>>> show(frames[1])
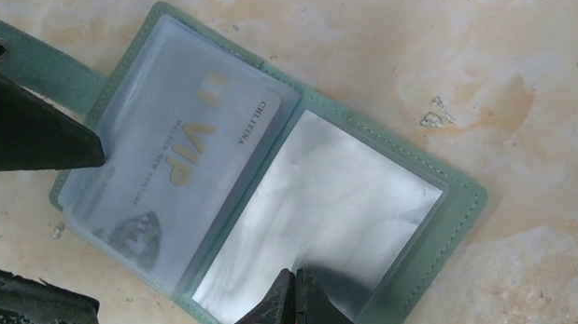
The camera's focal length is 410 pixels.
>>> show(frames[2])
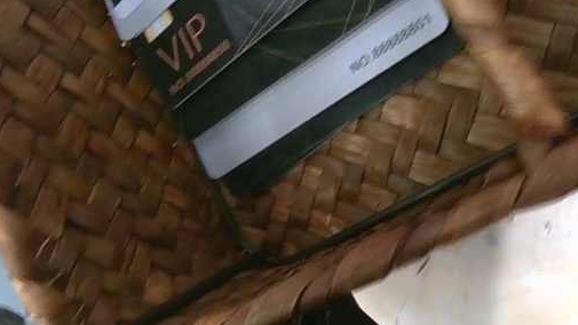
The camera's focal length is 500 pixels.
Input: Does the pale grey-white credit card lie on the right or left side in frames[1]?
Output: Left
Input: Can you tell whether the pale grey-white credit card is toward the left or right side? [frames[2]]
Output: Right
